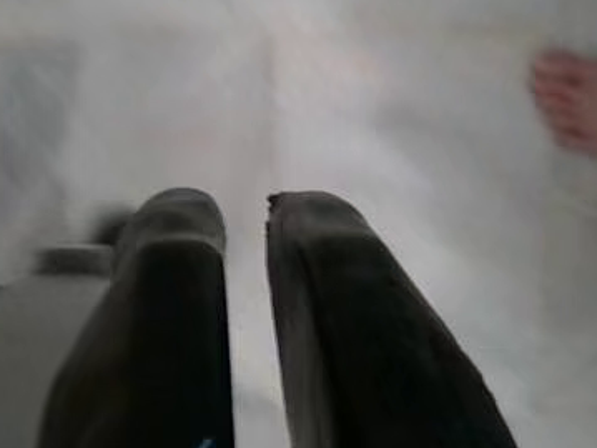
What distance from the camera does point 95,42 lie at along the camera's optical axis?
607 mm

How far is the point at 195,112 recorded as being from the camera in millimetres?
629

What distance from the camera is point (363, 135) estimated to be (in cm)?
65.6

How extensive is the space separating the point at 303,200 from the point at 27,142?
58.7 cm

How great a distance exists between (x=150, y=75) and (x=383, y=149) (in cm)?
23.6

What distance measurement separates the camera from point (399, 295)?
69 millimetres

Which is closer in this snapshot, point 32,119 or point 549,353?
point 32,119

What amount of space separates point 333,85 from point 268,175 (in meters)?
0.107

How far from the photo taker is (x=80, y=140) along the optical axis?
2.030ft

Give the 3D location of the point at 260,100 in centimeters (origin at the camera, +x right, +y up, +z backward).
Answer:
(-3.7, 11.8, -63.7)

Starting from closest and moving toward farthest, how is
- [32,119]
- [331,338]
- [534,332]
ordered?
[331,338] < [32,119] < [534,332]

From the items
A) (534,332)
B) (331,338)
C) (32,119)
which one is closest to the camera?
(331,338)

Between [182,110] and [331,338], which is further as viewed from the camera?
[182,110]

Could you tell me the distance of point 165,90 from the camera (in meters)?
0.623

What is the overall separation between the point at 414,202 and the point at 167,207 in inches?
23.89

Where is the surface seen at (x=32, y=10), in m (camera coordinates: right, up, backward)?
(-0.251, 0.201, -0.594)

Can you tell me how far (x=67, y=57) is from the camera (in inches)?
23.84

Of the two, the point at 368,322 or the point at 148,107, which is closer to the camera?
the point at 368,322

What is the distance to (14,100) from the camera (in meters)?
0.604

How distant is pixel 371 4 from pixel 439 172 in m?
0.176

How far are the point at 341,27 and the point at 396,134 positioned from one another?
0.116 metres

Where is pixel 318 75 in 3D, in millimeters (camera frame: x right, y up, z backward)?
(18, 142, -643)

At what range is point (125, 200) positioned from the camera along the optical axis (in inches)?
24.78
